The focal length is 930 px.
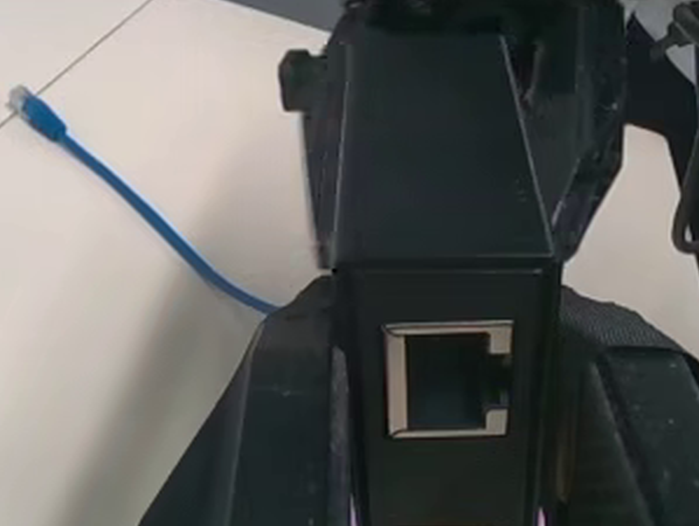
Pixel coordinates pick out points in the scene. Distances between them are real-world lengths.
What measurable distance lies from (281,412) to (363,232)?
20mm

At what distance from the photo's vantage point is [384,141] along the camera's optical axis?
99 millimetres

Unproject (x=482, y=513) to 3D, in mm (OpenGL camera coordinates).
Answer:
(13, -25, -92)

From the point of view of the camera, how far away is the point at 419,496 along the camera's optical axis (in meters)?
0.091

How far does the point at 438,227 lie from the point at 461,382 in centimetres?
1.4

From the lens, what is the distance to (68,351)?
37.7cm

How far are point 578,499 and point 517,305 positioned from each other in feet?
0.056

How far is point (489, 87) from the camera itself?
0.365 feet

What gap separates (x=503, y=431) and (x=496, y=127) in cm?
3.4

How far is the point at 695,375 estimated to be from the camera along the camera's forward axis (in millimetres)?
74

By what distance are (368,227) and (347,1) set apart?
0.122 m

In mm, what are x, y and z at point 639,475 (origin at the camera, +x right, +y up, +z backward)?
(20, -15, -65)

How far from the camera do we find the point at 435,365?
0.084 meters

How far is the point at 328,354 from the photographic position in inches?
3.16

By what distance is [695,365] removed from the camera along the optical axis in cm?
7.5

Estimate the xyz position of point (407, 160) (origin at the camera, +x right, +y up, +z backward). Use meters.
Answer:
(0.006, 0.011, -0.095)

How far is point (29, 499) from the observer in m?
0.320
